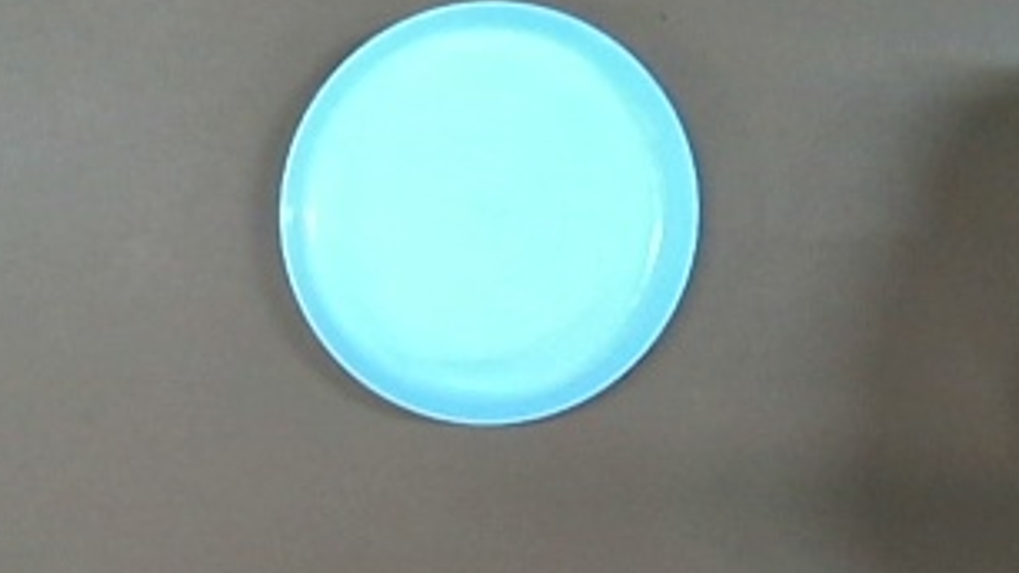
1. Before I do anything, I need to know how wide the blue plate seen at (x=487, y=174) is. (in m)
0.19 m.
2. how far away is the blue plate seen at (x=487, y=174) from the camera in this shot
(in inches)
23 in.
